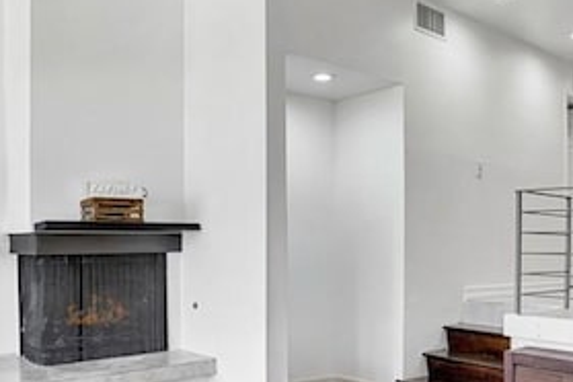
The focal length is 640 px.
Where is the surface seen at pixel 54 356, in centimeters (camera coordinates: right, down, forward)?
(-160, 115, 431)

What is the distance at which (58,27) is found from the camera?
4.55 m

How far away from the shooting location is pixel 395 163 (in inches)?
201

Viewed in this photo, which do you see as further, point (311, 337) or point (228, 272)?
point (311, 337)

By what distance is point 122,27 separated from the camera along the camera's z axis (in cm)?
482

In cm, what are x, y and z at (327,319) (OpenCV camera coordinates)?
(36, 112, 541)

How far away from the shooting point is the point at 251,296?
13.8ft

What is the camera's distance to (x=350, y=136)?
18.1ft

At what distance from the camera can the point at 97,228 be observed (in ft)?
14.1

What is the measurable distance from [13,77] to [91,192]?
1.12 m

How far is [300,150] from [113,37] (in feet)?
5.70

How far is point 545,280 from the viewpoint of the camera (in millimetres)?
6324

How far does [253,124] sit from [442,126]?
1.91 m

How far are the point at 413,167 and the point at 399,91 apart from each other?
2.01 ft

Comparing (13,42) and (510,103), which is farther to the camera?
(510,103)

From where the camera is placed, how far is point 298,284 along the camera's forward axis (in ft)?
17.5

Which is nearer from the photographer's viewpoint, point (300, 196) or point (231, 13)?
point (231, 13)

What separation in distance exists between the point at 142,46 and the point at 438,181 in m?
2.60

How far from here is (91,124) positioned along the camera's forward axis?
465 cm

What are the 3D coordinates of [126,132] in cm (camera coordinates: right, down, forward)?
(-118, -42, 477)

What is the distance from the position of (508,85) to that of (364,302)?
2597mm
